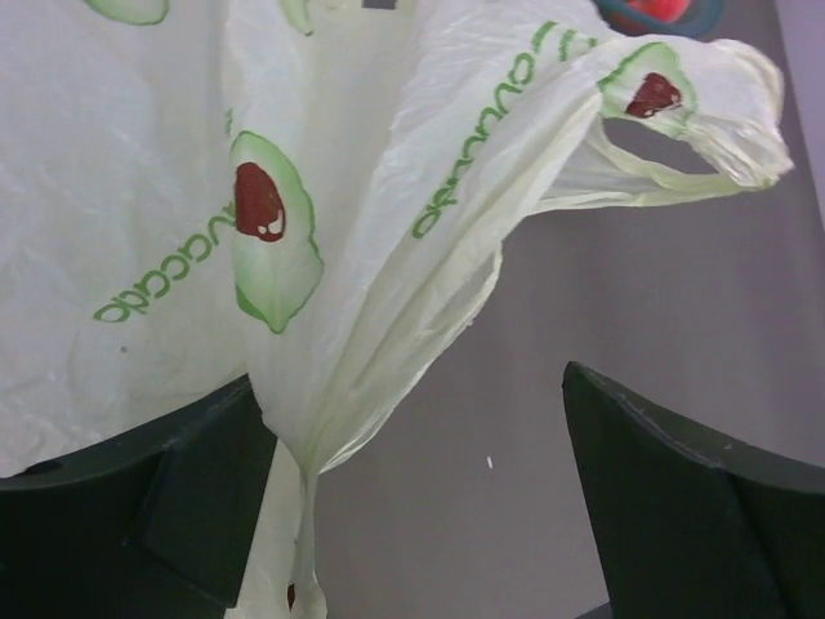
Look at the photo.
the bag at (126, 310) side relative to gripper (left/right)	left
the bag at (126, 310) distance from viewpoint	233 mm
